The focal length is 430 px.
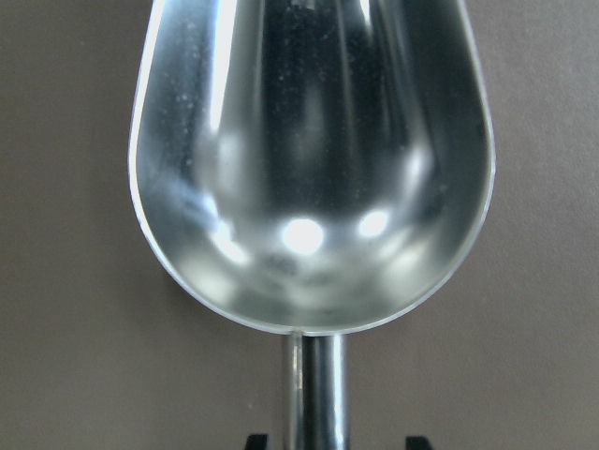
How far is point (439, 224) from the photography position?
0.474 feet

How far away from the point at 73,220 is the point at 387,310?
0.385ft

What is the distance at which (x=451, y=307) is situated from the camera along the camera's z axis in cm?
16.4

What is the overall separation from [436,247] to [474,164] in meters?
0.031

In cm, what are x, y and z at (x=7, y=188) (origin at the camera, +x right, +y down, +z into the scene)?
(-10.8, -1.3, 15.9)

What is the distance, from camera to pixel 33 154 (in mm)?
157

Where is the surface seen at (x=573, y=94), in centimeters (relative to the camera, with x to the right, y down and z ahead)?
(9.9, -4.7, 15.6)

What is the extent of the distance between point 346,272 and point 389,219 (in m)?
0.023

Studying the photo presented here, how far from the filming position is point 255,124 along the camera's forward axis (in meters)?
0.142

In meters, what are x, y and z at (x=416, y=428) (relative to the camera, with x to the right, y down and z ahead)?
(0.046, 0.080, 0.170)

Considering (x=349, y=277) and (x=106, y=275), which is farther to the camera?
(x=106, y=275)

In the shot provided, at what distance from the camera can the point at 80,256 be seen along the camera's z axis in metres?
0.162

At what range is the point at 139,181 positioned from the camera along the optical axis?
12.5 cm

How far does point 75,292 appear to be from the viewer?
6.42 inches

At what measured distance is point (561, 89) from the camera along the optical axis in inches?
6.13

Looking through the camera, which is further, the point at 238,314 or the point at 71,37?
the point at 71,37

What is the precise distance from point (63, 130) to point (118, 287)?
60 millimetres

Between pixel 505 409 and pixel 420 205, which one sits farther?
pixel 505 409

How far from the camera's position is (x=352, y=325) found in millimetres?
130

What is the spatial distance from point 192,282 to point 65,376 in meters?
0.081
